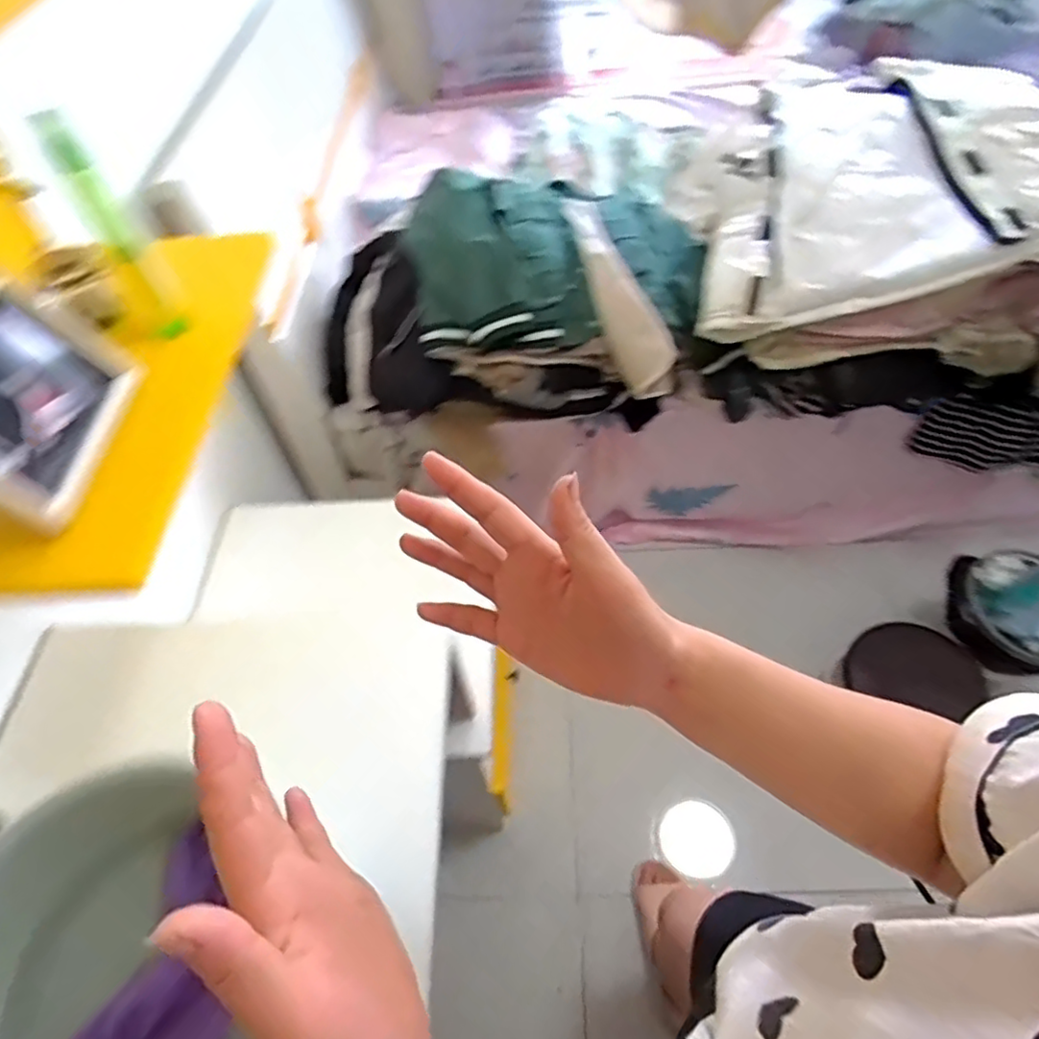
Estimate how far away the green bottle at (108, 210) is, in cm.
58.7
